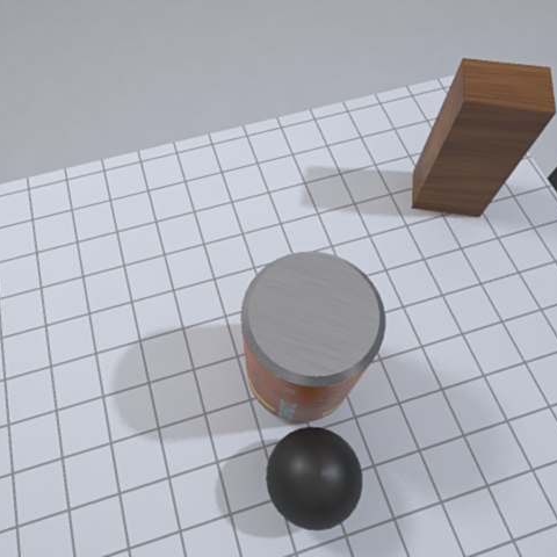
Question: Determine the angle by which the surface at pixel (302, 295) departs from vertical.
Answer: 90°

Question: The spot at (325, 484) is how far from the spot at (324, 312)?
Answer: 4 inches

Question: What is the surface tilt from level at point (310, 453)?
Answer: 24°

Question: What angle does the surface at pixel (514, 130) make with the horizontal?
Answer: 90°

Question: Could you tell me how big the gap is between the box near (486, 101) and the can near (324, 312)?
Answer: 5 inches

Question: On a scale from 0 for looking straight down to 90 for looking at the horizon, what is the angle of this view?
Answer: 26°

